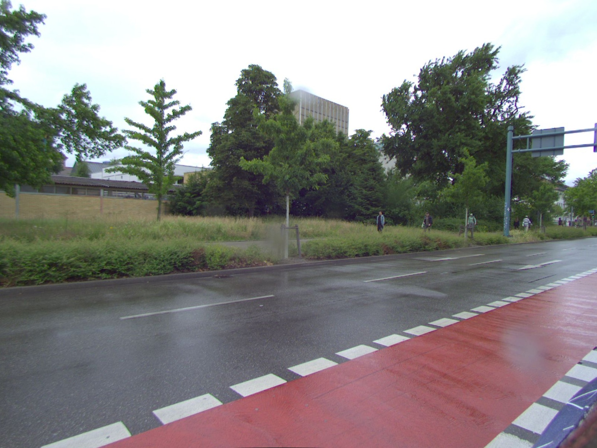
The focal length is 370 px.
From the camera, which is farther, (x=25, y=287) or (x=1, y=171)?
(x=1, y=171)

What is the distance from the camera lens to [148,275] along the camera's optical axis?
8.99 metres

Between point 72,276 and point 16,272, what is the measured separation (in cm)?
106

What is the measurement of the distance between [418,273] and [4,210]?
25.6 m

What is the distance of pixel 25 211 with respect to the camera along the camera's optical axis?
23823 mm

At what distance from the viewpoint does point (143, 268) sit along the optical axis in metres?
8.92

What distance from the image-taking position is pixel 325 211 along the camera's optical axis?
1433 inches

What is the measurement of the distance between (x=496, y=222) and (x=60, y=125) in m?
38.9

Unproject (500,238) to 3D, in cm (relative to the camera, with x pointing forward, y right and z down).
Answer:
(2375, 1255, 84)

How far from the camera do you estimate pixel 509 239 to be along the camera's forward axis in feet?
80.1

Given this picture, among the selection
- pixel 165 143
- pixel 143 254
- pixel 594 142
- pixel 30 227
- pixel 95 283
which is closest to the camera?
pixel 95 283

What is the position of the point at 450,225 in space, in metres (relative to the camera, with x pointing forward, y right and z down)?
(34.17, 13.71, 0.10)

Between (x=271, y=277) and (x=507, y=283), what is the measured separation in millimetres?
5826

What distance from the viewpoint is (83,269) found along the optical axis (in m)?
7.90

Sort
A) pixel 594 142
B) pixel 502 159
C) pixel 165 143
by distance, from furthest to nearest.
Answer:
pixel 502 159
pixel 594 142
pixel 165 143

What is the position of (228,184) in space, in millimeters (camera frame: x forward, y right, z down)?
(24985, -4776, -2613)

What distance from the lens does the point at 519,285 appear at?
9.26 m

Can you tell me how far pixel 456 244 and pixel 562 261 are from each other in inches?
223

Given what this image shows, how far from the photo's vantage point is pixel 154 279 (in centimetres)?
883

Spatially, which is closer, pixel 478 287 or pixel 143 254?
pixel 478 287

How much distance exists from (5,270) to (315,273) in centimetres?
732

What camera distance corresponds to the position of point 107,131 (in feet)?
56.9

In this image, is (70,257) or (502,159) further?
(502,159)
